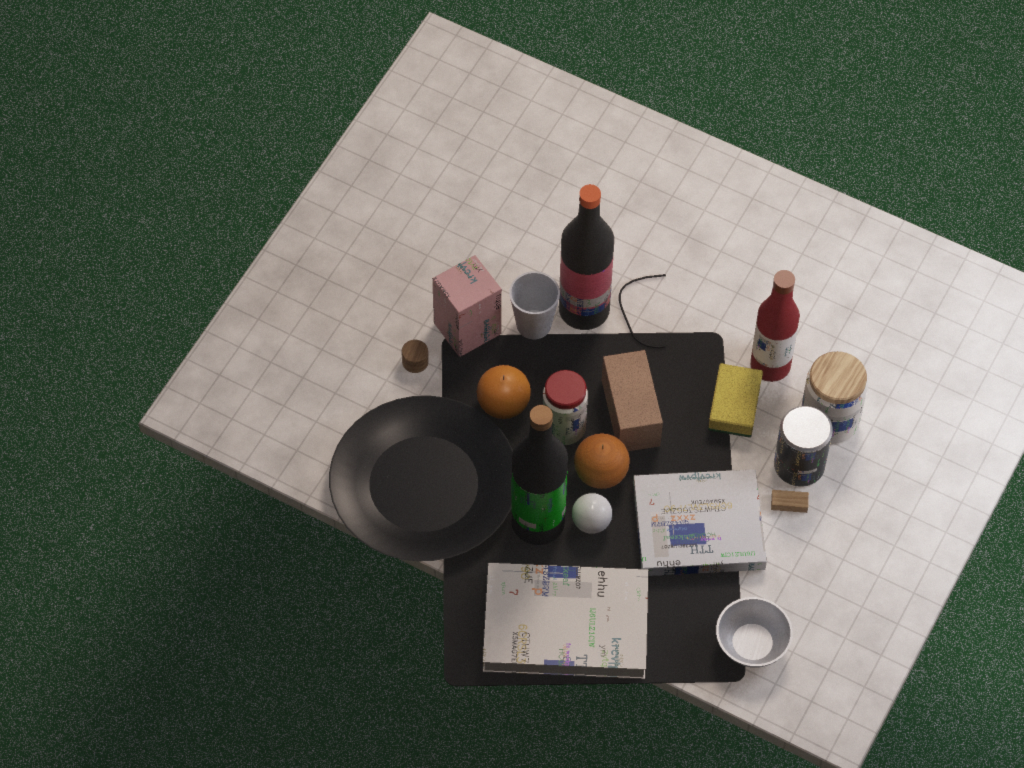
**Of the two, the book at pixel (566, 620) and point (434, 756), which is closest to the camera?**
The book at pixel (566, 620).

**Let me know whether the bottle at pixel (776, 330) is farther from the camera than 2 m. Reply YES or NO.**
YES.

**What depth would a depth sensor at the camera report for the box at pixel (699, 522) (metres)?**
About 3.99 m.

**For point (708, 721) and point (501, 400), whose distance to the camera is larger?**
Point (708, 721).

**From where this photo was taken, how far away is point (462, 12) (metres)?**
About 5.43 m.

